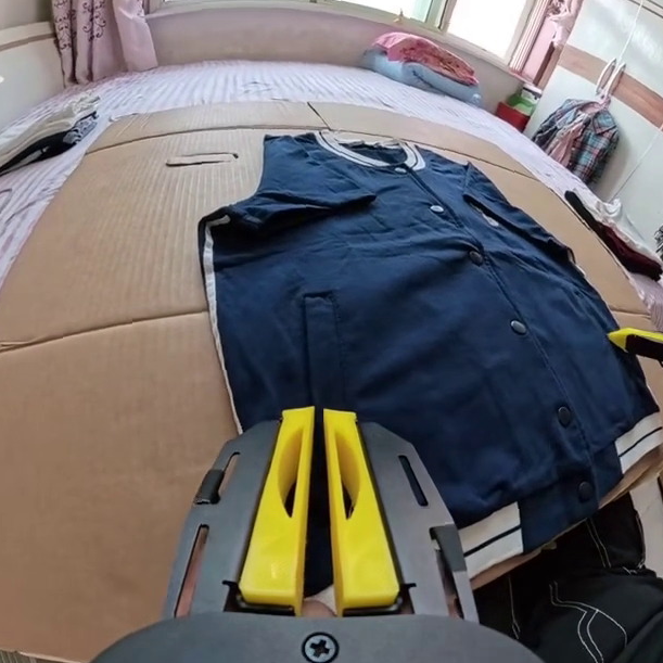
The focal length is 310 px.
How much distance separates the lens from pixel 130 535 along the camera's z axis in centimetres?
16.9

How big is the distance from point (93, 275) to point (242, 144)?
45.4 cm

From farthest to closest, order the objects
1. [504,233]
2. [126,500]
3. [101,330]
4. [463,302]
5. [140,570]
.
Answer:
[504,233], [463,302], [101,330], [126,500], [140,570]

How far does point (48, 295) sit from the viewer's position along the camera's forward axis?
29.3 centimetres

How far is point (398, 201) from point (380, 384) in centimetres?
36.8

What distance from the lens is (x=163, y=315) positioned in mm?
299

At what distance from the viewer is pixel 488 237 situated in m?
0.525

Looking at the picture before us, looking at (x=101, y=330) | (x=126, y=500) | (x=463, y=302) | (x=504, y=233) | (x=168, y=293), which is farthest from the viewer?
(x=504, y=233)

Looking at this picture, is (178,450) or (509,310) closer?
(178,450)

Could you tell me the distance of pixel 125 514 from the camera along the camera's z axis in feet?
0.581

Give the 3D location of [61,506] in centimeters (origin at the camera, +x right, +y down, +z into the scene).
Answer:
(-23.2, 13.1, 16.5)

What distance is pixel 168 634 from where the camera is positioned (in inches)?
1.28

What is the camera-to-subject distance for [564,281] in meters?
0.520

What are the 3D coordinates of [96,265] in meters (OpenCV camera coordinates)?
(-0.300, -0.106, 0.332)

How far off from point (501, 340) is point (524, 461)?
15.3cm

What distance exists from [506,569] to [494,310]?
310mm

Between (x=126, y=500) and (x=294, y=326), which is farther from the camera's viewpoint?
(x=294, y=326)

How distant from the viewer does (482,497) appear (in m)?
0.229

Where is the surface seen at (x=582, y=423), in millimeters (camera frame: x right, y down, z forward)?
(332, 96, 313)

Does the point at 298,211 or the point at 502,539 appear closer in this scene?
the point at 502,539

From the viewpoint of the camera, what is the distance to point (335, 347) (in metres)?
0.292

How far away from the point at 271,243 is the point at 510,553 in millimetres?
431

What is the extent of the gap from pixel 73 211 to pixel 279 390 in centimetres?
51.5
